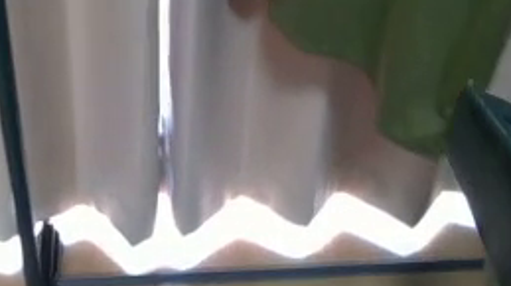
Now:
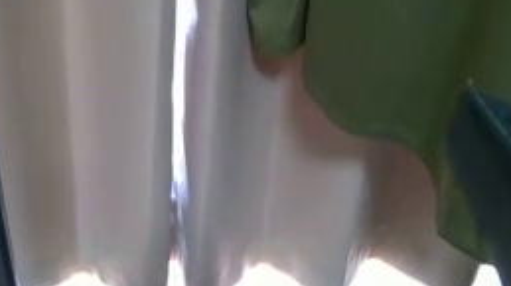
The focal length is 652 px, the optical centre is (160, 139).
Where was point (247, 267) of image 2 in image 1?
[228, 198]
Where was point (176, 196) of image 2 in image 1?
[163, 130]
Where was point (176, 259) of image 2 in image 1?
[164, 190]
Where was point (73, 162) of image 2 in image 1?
[75, 98]
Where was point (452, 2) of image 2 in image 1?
out of view
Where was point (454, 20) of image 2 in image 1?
out of view
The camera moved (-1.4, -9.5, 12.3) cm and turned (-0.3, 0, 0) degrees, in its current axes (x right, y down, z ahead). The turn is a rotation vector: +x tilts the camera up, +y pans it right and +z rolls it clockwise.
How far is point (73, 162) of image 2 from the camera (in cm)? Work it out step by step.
Match in image 1: (75, 98)
Lens distortion: small
With the camera's turn undone = (75, 98) rotated by (0.3, 0, 0) degrees = (75, 95)
Disparity in y = 95 − 162 = -67 px
Pixels from centre = 95 − 139 = -44 px
Depth = (focal length × move down − pixels from centre × move ahead) ÷ disparity = (652 × (-9.5) − (-44) × 12.3) ÷ (-67) = (-6194 − (-541.2)) ÷ (-67) = -5652.8 ÷ (-67) = 84.4 cm
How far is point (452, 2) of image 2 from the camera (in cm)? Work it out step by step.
Match in image 1: out of view, so can't triangulate
Depth by eye ≈ 49.6 cm
